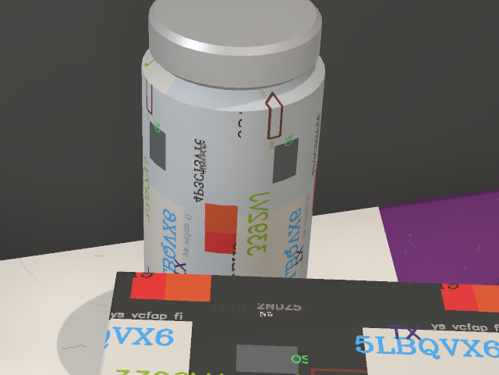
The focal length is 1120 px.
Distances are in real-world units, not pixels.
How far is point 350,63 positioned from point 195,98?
12.7 centimetres

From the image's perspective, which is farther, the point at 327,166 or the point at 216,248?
the point at 327,166

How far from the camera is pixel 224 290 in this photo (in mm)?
338

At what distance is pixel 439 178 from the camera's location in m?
0.511

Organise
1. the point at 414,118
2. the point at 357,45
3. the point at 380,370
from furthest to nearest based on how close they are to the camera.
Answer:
the point at 414,118 > the point at 357,45 > the point at 380,370

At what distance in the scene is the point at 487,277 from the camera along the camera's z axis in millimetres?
473

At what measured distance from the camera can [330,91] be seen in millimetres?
467

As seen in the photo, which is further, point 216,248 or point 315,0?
point 315,0

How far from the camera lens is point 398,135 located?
491mm

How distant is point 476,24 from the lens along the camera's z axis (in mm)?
470

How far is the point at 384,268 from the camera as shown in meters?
0.472

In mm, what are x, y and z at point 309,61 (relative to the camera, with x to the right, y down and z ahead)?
(19, -40, 357)

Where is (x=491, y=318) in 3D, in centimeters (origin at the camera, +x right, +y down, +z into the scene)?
(7.1, 3.9, 33.2)

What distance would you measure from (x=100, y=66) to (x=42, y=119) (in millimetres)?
31

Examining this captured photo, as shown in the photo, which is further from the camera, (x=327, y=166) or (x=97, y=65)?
(x=327, y=166)

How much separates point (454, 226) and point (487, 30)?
0.088 m

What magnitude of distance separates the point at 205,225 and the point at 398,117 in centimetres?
14.2

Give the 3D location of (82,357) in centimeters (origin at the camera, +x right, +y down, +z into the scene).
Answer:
(-6.2, 6.3, 42.0)

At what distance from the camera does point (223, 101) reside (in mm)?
350

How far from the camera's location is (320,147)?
482 mm

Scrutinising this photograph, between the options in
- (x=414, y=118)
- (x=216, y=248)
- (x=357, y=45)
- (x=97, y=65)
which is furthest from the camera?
(x=414, y=118)

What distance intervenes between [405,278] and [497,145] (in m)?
0.084

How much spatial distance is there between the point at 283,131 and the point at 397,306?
0.221 feet
